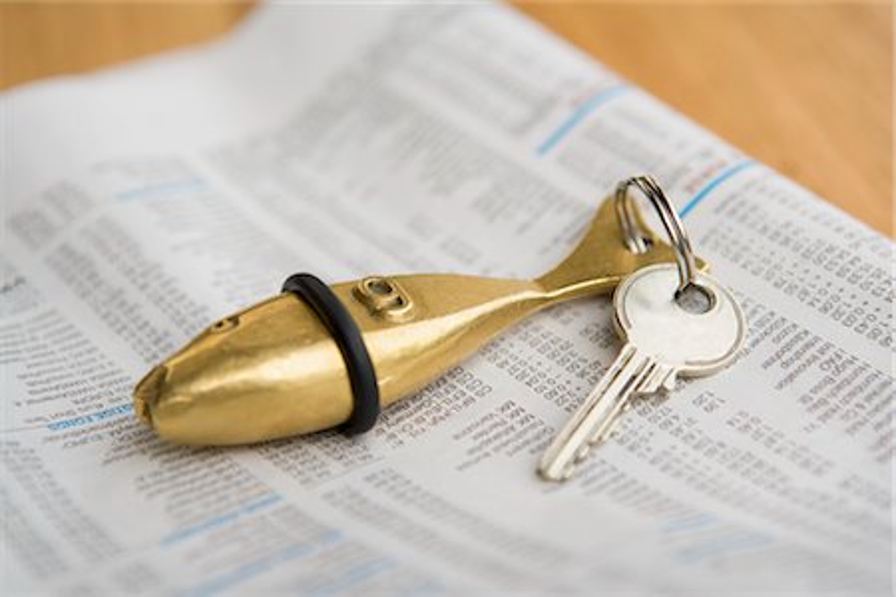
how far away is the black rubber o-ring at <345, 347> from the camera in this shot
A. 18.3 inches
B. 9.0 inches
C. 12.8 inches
C. 12.8 inches
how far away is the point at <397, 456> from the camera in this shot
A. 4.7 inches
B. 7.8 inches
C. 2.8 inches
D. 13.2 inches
D. 13.2 inches
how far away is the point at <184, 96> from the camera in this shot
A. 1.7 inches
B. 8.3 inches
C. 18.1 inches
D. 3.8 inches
C. 18.1 inches
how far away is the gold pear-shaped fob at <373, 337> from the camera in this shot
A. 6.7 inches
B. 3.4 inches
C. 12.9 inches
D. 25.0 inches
C. 12.9 inches
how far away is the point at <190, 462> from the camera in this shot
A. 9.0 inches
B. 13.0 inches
B. 13.0 inches
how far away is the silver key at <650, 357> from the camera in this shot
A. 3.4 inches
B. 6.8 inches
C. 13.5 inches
C. 13.5 inches
